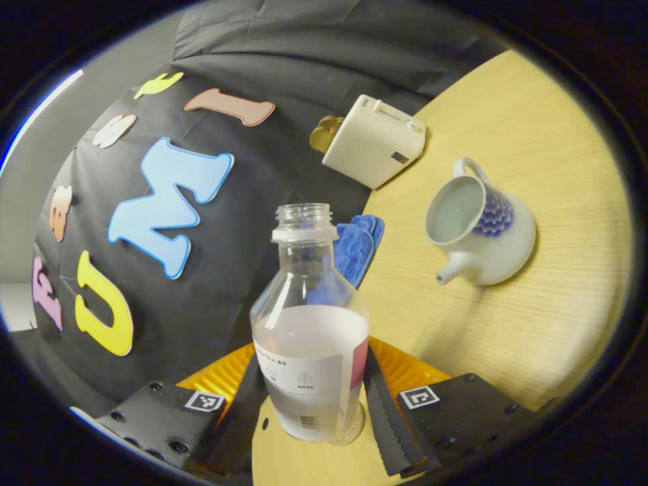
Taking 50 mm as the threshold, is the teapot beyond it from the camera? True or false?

True

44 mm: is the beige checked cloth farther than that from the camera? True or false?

I don't see the beige checked cloth anywhere in the frame.

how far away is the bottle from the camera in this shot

It's roughly 76 mm from the lens.

